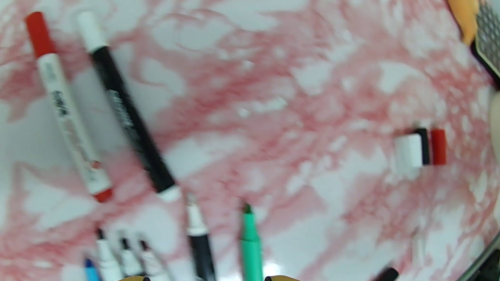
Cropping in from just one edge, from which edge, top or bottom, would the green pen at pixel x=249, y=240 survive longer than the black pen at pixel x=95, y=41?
top
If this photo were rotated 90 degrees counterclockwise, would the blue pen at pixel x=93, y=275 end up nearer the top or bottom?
bottom
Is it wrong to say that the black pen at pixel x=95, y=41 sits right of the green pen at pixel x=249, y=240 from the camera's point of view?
yes
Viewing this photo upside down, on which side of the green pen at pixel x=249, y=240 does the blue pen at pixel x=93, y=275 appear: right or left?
right
